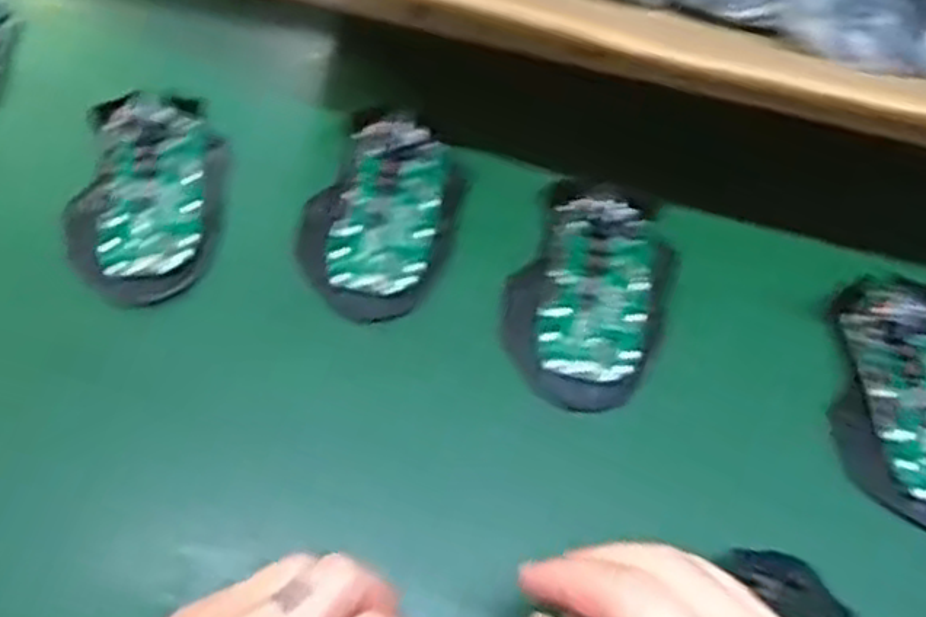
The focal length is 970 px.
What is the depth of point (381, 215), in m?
0.47
